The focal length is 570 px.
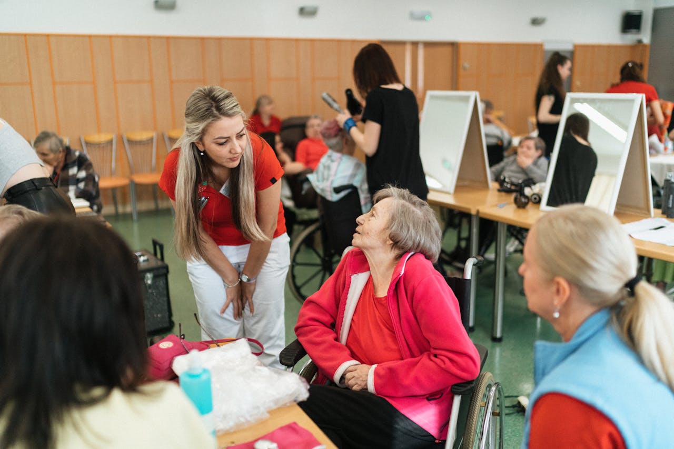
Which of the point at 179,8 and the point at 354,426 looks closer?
the point at 354,426

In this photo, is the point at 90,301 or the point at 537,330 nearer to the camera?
the point at 90,301

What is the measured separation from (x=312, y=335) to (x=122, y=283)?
43.5 inches

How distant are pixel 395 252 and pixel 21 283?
4.13ft

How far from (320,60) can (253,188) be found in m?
6.56

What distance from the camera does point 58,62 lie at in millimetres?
6594

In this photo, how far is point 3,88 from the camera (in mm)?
6379

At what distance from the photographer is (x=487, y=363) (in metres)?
3.05

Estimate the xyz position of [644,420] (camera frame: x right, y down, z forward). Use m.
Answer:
(0.55, 0.35, 1.03)

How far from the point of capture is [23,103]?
21.4ft

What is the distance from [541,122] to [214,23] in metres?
4.61

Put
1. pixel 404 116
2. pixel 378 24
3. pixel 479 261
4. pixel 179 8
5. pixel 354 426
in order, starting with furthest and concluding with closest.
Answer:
pixel 378 24
pixel 179 8
pixel 404 116
pixel 479 261
pixel 354 426

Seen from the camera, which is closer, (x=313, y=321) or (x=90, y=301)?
(x=90, y=301)

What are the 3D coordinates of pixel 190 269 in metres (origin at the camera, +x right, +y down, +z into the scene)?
(-0.58, 0.18, 2.25)

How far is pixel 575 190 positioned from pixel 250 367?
93.1 inches

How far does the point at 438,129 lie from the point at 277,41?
4454 millimetres

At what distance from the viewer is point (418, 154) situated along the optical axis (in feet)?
10.7

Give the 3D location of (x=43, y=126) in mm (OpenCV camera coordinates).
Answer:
(-3413, -1141, 6637)

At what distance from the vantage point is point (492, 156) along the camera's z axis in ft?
17.9

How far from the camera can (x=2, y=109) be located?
638 centimetres

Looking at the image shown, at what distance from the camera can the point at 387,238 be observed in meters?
1.89

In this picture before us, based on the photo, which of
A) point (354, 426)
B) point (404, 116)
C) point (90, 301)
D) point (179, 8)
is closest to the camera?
point (90, 301)

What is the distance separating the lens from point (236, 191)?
209 cm
